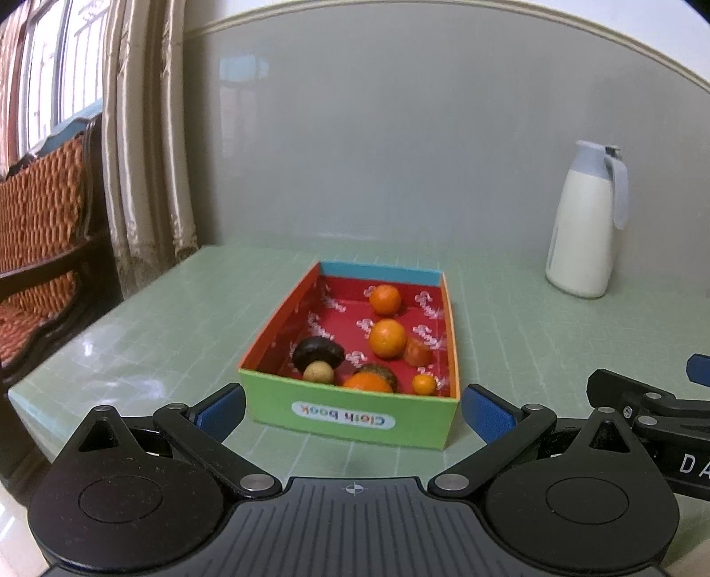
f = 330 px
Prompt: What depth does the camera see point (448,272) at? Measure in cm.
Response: 56.2 cm

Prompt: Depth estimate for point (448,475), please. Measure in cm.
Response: 6.3 cm

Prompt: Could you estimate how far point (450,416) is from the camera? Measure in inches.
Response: 8.5 in

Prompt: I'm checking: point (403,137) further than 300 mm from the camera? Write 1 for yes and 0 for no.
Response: 1

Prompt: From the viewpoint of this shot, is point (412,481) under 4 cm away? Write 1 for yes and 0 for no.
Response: 0

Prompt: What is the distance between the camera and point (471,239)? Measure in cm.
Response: 60.7 cm

